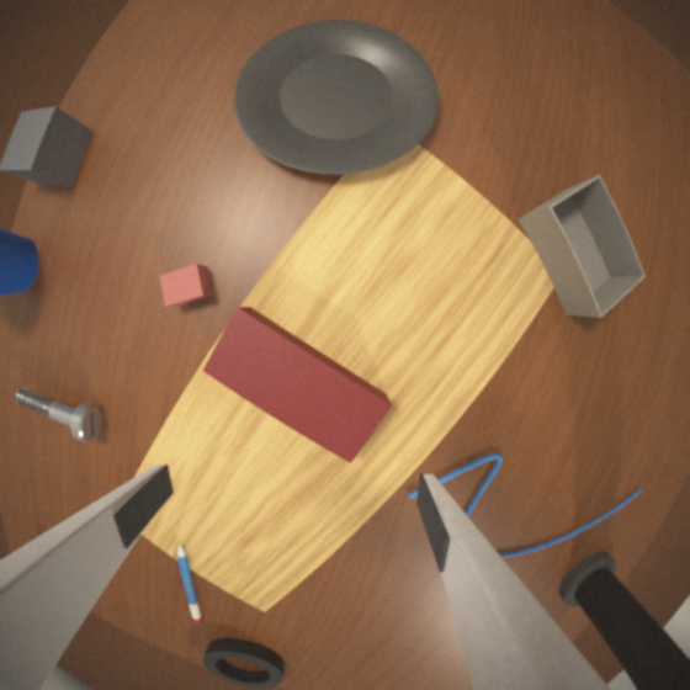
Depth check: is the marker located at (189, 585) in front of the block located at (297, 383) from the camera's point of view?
No
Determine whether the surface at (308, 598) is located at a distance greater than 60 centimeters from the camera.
No
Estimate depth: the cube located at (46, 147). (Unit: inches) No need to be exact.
About 8 inches
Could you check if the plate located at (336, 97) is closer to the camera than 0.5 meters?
Yes
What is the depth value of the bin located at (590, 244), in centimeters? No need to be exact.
About 26 centimeters
